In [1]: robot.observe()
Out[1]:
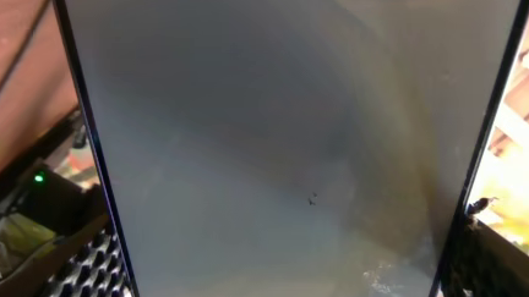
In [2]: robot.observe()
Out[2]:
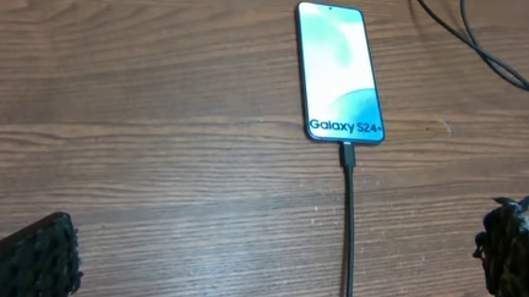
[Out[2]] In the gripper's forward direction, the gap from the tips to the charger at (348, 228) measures 17.1 centimeters.
